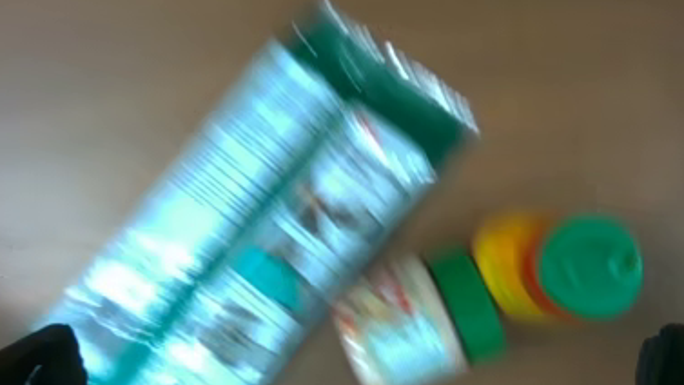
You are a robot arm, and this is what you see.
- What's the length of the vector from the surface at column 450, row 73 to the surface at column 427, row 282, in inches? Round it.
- Around 6 inches.
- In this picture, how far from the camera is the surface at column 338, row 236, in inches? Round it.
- Around 15 inches.
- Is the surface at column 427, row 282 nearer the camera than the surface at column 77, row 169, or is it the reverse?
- The surface at column 427, row 282.
